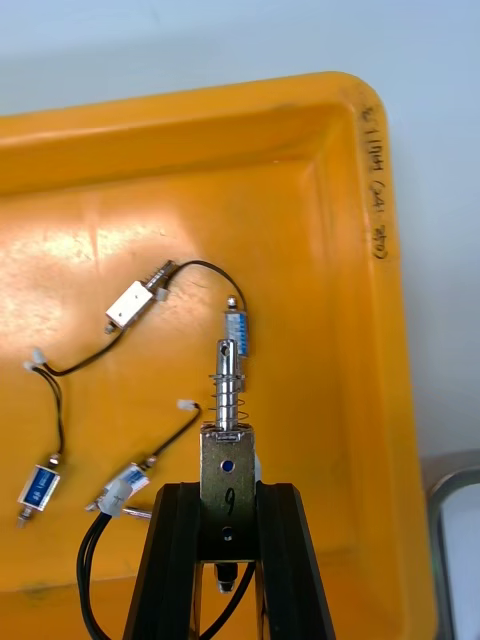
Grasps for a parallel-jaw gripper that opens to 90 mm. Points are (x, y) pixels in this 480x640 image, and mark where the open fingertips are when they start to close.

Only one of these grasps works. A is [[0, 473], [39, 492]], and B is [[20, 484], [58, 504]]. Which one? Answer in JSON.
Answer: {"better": "B", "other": "finger_hits_object"}

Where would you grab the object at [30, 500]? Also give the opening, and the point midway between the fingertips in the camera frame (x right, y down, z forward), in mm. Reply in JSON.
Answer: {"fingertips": [[14, 478], [64, 506]], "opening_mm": 39, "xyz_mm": [-129, 123, 263]}

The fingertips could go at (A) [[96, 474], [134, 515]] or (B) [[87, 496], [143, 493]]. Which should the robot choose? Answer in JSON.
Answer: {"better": "A", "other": "slips"}

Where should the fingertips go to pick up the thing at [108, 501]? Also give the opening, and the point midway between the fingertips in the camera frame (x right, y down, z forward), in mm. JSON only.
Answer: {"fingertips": [[107, 461], [150, 500]], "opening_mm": 39, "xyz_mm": [-67, 114, 260]}

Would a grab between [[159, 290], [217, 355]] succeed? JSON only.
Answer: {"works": false, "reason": "finger_hits_object"}

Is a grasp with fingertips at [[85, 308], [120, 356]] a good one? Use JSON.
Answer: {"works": false, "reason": "misses"}

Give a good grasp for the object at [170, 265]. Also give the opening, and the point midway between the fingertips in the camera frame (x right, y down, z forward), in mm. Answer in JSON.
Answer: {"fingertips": [[127, 271], [166, 316]], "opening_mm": 38, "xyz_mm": [-54, -11, 256]}

